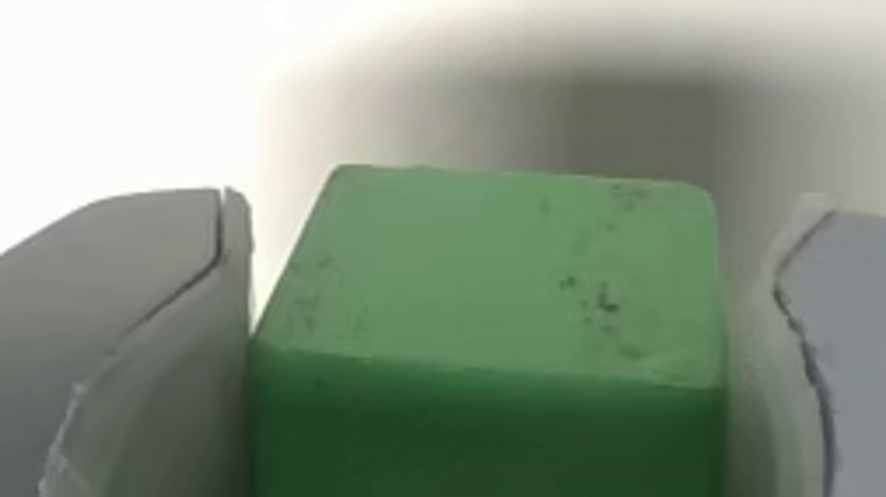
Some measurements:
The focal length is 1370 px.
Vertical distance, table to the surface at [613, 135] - 0 cm
